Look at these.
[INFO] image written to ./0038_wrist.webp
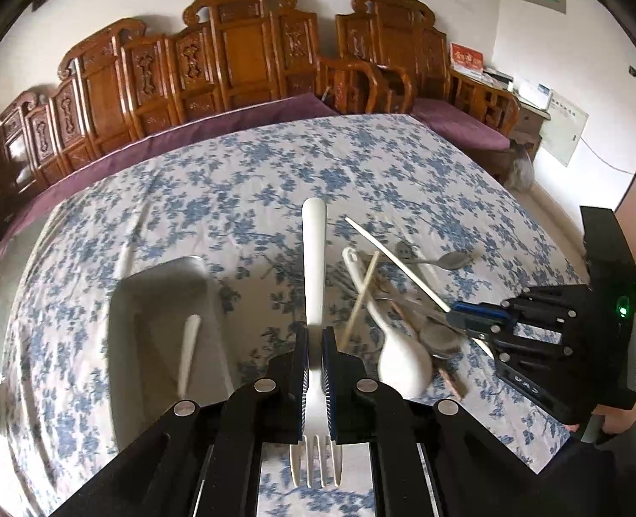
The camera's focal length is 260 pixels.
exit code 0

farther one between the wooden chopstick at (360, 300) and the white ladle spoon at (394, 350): wooden chopstick
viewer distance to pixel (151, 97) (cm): 84.1
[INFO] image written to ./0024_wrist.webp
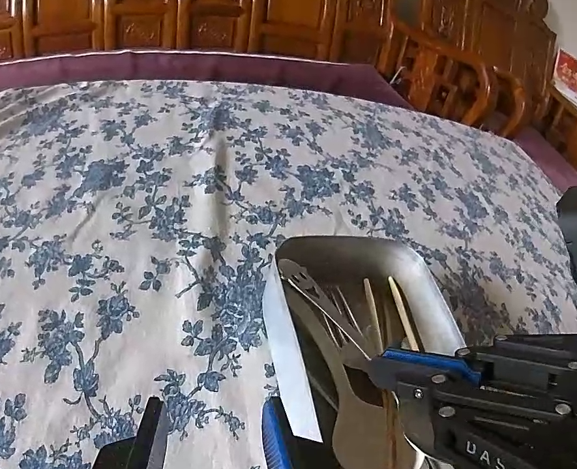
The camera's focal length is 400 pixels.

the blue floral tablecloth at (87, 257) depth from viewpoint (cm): 29.4
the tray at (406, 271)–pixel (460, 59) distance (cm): 82.4
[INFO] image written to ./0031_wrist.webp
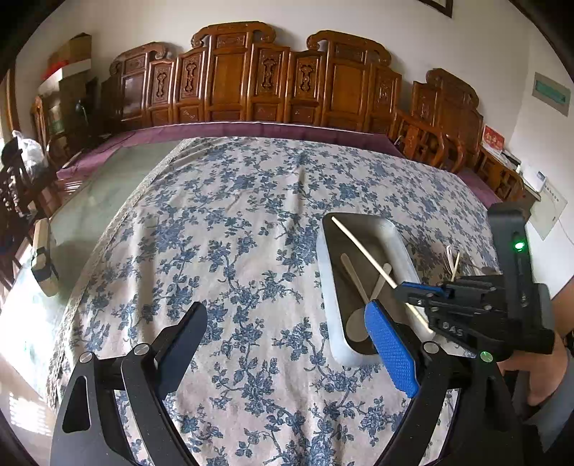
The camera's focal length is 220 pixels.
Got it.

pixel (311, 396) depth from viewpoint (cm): 19.4
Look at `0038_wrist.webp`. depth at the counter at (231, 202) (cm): 38.5
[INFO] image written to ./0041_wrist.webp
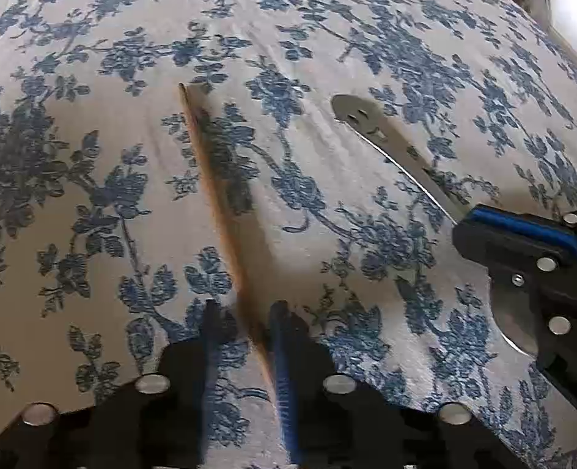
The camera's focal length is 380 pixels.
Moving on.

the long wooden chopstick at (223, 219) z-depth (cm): 14.4
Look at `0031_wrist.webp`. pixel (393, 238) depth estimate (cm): 31.5
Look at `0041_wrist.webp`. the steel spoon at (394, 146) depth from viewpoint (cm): 17.3
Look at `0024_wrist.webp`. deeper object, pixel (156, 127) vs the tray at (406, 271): pixel (156, 127)
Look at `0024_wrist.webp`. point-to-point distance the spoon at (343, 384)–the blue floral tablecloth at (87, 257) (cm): 21.9
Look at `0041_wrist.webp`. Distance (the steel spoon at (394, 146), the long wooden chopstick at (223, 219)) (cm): 8.9
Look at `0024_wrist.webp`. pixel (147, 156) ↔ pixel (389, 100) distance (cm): 83.5
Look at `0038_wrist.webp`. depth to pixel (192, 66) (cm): 83.2
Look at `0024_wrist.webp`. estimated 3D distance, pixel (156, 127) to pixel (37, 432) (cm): 38.4
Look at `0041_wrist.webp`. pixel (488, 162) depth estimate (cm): 18.0
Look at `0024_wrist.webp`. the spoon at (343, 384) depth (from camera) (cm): 23.7
